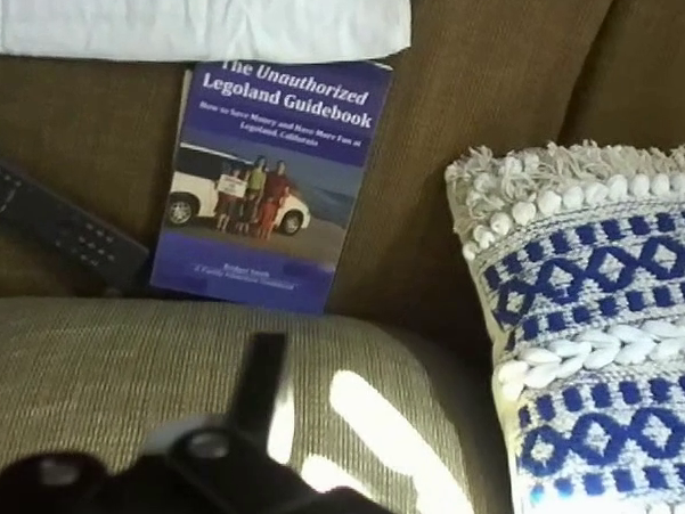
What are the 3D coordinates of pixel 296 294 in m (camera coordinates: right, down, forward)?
(-0.040, 0.033, 0.739)

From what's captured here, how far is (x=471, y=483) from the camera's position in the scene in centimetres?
61.9

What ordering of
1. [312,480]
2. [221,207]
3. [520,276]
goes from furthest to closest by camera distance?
[221,207] > [520,276] > [312,480]

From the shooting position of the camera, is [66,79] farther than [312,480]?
Yes

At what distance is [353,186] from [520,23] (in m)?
0.192

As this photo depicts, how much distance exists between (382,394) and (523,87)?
0.946 ft

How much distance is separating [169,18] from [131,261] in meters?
0.201

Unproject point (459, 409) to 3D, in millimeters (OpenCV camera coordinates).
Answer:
(95, 124, 675)

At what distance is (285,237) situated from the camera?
0.722m

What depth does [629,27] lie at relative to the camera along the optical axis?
70.6 cm

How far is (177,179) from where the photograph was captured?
696mm

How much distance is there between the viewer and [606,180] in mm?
672

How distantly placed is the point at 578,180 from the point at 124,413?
1.293 feet

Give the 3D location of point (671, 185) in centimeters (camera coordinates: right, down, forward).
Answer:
(26.7, -5.8, 67.6)

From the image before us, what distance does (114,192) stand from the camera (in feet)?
2.298

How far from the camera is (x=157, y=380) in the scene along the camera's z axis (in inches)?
24.43

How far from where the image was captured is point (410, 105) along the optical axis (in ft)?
2.318

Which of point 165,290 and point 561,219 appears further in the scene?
point 165,290

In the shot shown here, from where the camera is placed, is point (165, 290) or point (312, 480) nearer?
point (312, 480)

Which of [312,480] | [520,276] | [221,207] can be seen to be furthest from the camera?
[221,207]

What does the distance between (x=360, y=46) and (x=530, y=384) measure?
296mm

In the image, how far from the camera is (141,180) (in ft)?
2.298

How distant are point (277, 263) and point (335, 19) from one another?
21.0 centimetres
